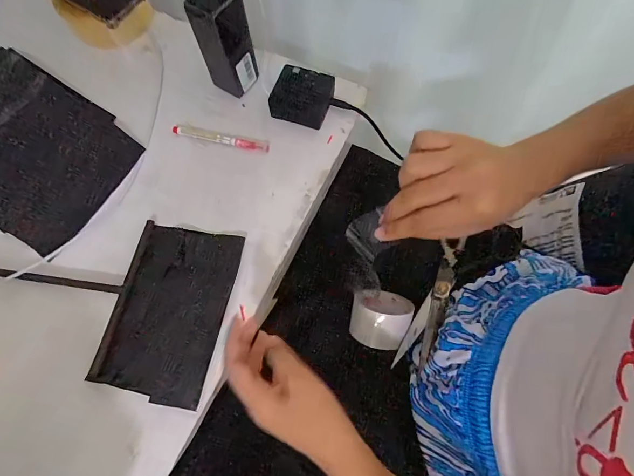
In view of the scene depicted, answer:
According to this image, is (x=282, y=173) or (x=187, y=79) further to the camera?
(x=187, y=79)

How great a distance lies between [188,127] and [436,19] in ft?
1.952

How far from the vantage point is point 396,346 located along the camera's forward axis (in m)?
0.423

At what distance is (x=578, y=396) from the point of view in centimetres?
24.6

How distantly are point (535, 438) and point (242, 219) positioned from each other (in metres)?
0.358

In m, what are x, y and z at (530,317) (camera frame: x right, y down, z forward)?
(0.201, 0.075, 0.319)

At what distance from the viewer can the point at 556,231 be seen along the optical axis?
495mm

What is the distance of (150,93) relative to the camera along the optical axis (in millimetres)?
503

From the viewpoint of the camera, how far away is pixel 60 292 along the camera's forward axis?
1.302 feet

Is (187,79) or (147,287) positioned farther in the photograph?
(187,79)

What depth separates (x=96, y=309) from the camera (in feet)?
1.276

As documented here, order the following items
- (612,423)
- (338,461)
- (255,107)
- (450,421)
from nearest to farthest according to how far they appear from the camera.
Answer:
(612,423), (338,461), (450,421), (255,107)

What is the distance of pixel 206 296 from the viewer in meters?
0.399

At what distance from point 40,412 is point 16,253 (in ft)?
0.634

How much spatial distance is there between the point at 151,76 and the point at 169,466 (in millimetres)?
514

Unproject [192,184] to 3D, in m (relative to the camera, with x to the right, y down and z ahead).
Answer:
(-0.160, -0.069, 0.435)

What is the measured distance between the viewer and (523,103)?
58.5cm

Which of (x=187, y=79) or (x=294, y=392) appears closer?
(x=294, y=392)

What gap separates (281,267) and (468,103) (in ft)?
1.544

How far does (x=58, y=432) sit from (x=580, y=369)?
19.20 inches

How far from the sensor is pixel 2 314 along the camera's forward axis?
1.287ft

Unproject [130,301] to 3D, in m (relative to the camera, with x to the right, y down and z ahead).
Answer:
(-0.216, 0.073, 0.392)

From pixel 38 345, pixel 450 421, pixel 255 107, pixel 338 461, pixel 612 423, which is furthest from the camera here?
pixel 255 107
